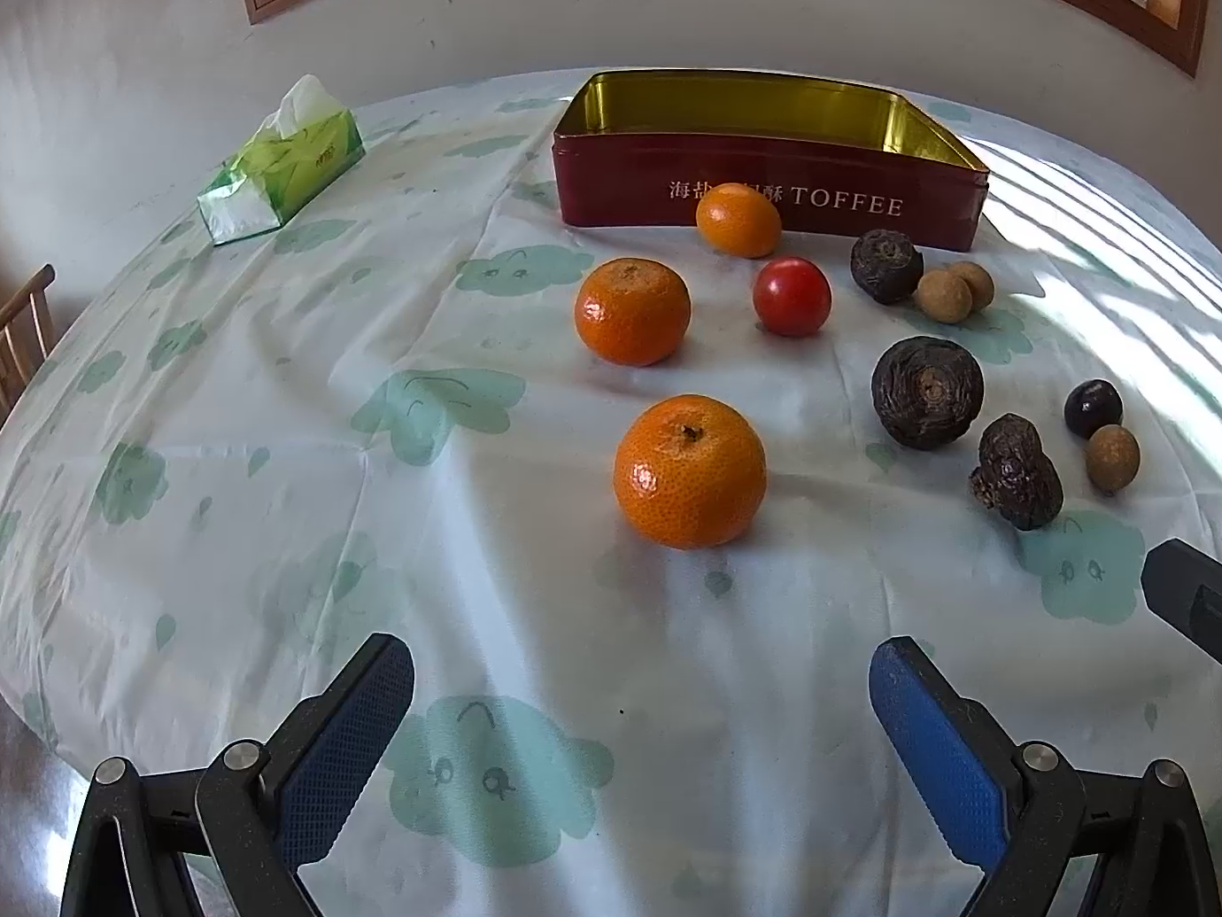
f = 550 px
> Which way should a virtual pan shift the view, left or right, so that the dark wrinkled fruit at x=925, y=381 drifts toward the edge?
left
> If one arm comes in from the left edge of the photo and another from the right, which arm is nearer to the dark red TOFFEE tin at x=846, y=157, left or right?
right
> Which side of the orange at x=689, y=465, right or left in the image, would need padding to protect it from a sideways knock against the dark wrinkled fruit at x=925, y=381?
right
